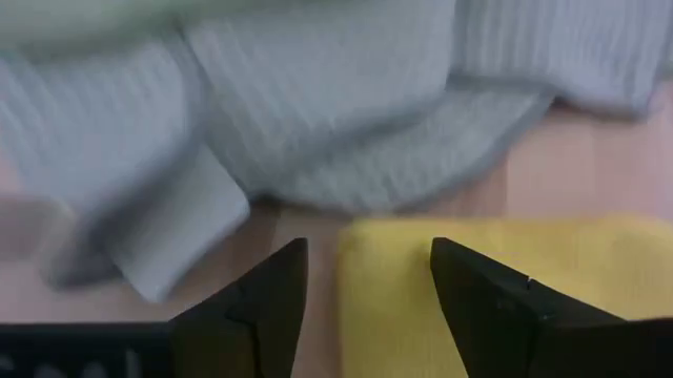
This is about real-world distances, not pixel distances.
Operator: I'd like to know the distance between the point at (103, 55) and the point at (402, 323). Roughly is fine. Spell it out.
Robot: fourteen centimetres
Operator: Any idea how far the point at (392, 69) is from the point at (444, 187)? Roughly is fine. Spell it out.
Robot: five centimetres
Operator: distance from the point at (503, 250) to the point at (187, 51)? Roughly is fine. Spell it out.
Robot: thirteen centimetres
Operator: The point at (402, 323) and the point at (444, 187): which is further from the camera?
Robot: the point at (444, 187)
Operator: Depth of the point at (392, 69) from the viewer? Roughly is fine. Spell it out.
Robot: thirteen centimetres
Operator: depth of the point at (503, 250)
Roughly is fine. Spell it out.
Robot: twelve centimetres
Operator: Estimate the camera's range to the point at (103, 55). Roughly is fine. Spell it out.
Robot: twelve centimetres
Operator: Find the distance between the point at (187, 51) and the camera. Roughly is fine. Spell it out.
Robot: twelve centimetres
